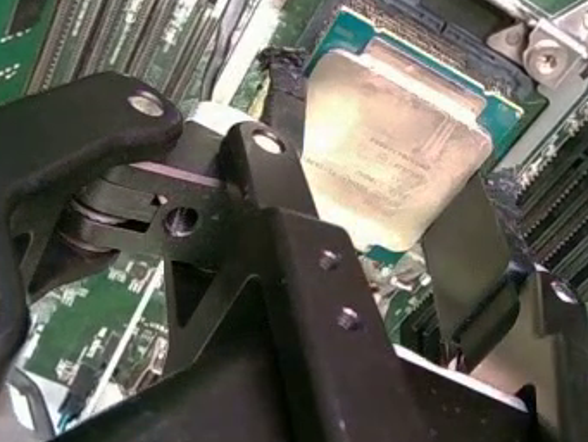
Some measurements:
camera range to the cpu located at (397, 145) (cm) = 14.6
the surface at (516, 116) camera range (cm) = 14.6
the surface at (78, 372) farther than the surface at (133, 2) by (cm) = 8.0
